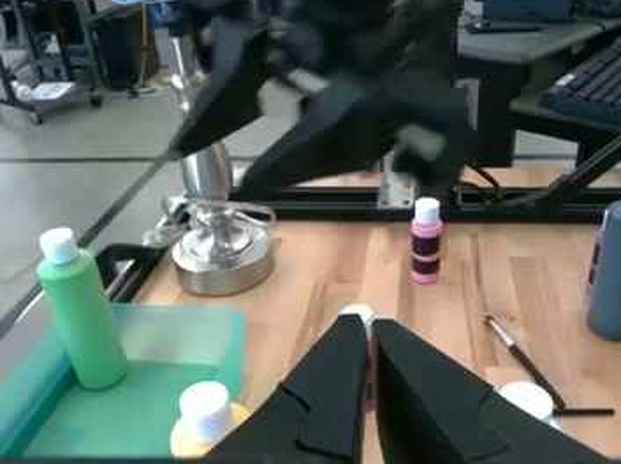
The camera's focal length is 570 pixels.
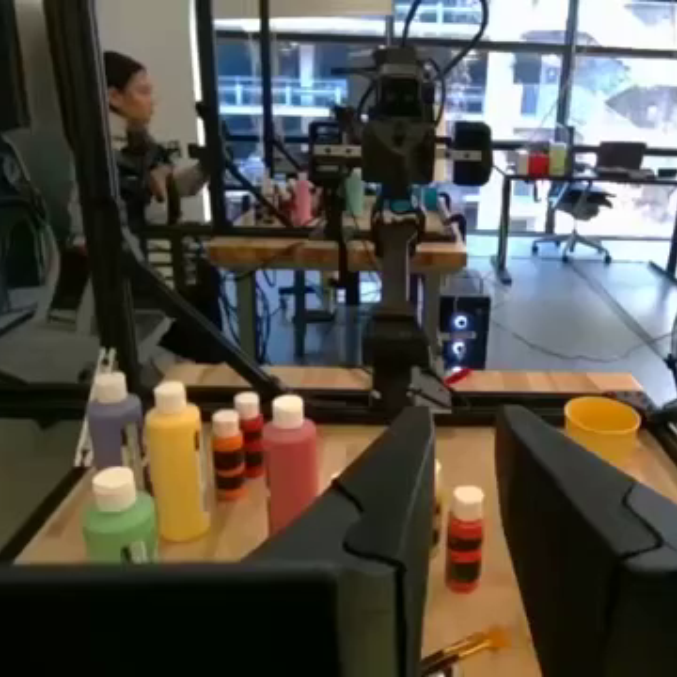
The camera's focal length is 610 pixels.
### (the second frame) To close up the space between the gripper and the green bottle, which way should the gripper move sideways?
left

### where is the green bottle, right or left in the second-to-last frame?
left

